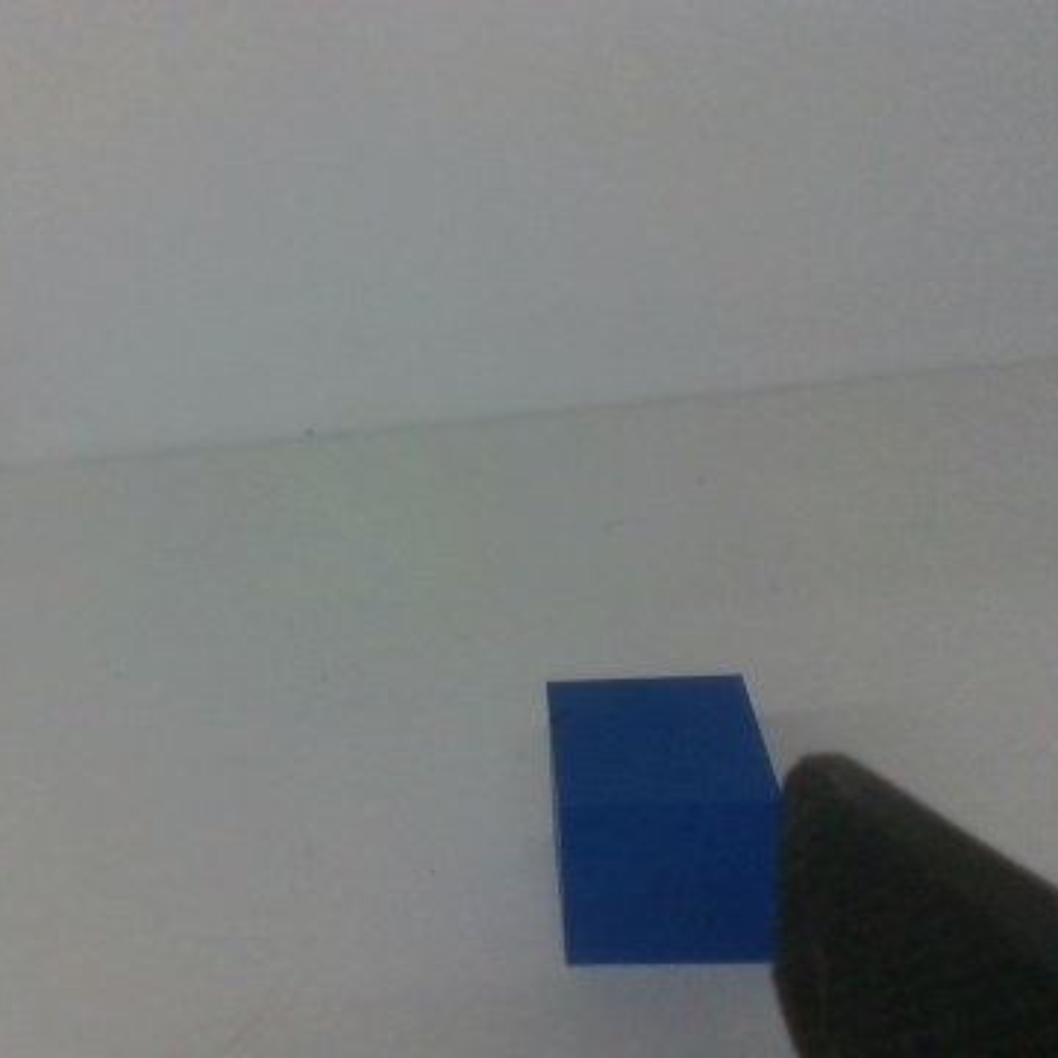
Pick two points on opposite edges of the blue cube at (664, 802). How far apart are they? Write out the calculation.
True span ≈ 6.9 cm
Endpoints: (660, 680), (670, 962)
Span in the image = √((670 − 660)² + (962 − 680)²) = 282 px
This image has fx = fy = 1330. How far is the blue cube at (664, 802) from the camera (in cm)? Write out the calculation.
Distance from the camera = focal length × true span / span in the image = 1330 × 6.9 / 282 = 32.5 cm
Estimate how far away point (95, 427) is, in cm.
65.5
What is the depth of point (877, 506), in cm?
52.5
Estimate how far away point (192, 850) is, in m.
0.394
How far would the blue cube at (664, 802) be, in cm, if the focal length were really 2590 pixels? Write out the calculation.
Distance from the camera = focal length × true span / span in the image = 2590 × 6.9 / 282 = 63.4 cm
